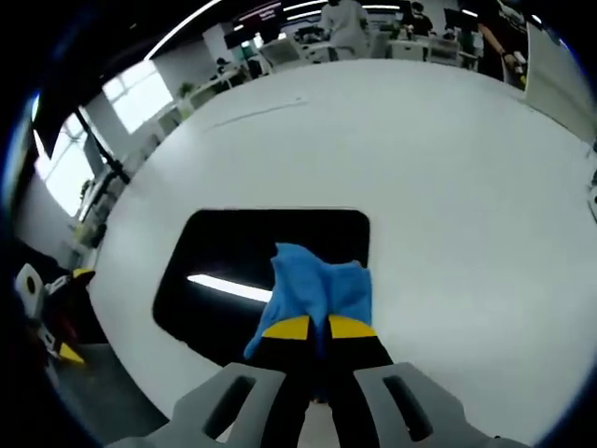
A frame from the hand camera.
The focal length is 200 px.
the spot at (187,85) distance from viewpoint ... 255 cm.
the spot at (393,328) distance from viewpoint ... 12 cm.
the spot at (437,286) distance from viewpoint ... 12 cm.
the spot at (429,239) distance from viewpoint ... 15 cm.
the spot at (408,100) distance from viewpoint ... 30 cm.
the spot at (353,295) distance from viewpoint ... 11 cm.
